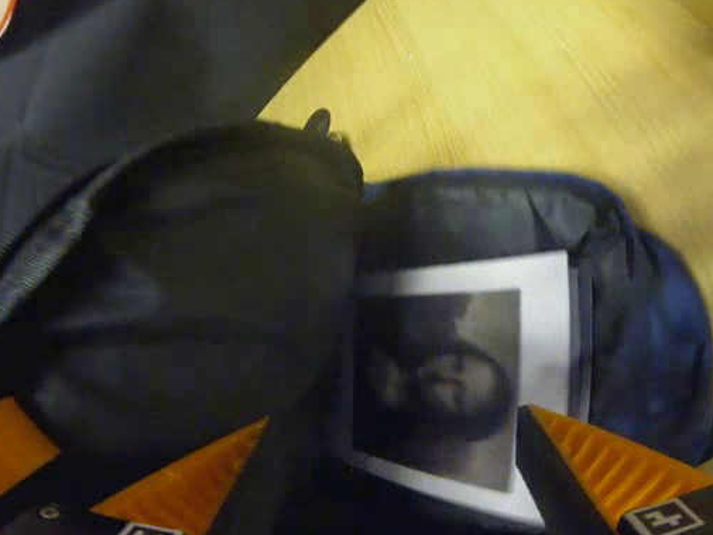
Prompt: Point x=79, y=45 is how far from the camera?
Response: 15.1 inches

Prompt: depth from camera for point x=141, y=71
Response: 18.3 inches

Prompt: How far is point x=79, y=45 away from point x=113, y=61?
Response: 2.1 inches

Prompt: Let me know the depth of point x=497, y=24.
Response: 13.0 inches

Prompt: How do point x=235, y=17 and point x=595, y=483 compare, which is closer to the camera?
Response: point x=595, y=483

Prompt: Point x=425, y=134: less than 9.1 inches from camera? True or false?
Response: false

